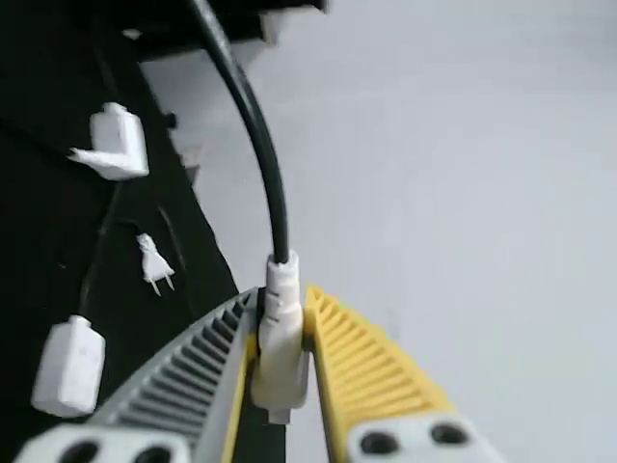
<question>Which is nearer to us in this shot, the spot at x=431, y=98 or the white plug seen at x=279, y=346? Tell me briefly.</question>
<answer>That's the white plug seen at x=279, y=346.</answer>
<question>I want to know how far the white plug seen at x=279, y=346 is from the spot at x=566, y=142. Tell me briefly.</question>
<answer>Approximately 49.1 inches.</answer>
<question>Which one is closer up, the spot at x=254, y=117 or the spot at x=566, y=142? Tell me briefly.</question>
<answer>It's the spot at x=254, y=117.</answer>
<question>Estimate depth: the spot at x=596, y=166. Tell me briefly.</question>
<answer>About 41.8 inches.</answer>
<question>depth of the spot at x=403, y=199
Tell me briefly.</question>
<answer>Somewhere near 45.2 inches.</answer>
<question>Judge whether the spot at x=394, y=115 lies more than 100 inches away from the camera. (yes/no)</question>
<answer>no</answer>
